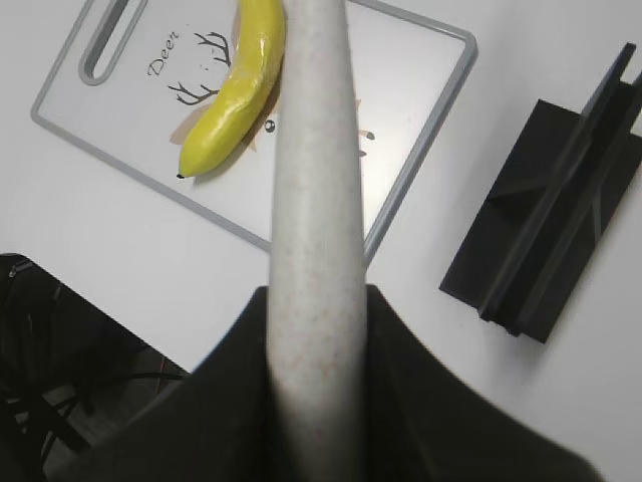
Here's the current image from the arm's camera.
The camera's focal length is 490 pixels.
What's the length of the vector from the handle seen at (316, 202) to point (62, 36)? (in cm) It's about 50.7 centimeters.
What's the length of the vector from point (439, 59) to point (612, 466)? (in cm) It's about 30.8 centimeters.
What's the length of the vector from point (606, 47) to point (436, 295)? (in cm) It's about 21.6 centimeters.
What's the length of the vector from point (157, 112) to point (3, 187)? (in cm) It's about 18.9 centimeters.
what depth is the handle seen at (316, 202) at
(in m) That's 0.098 meters.
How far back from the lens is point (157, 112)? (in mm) Roughly 450 millimeters from the viewpoint.
